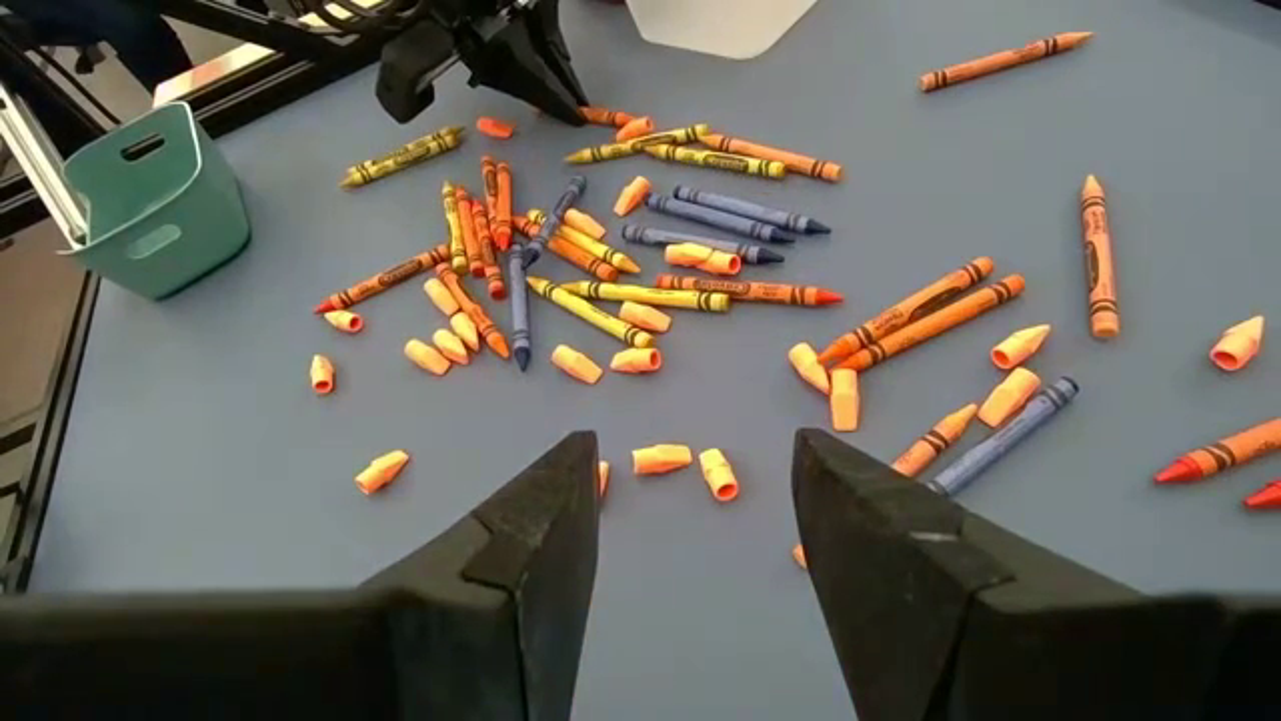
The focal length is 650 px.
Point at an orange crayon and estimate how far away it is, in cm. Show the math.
Pixel: (989, 297)
Endpoints: (848, 367), (1024, 280)
Size in pixels = √((1024 - 848)² + (367 - 280)²) = 196 px
True size ≈ 8.6 cm
Distance from the camera = focal length × true size / size in pixels = 650 × 8.6 / 196 = 28.5 cm
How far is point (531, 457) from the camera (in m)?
0.299
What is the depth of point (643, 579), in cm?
25.3
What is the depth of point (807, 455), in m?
0.100
